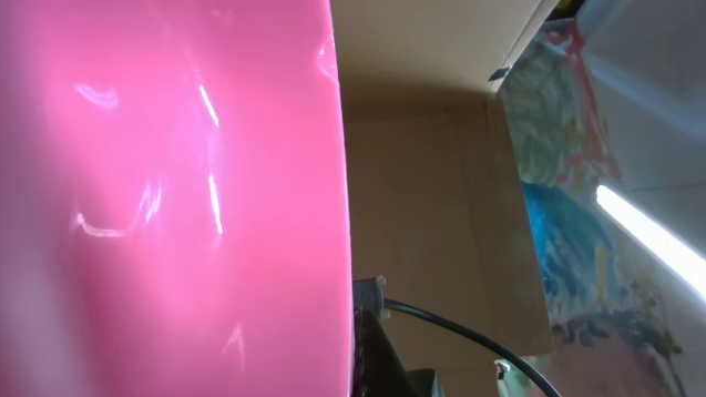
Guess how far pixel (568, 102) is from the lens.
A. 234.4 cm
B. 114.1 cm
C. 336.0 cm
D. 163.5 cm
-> A
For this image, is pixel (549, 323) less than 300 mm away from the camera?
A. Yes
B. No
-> B
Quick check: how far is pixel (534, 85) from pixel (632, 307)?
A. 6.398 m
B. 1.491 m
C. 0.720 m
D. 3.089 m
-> B
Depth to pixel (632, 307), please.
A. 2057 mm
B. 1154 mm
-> A
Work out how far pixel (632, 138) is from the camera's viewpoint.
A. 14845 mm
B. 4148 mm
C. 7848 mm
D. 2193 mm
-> D
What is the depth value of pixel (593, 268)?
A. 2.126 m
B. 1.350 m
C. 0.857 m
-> A
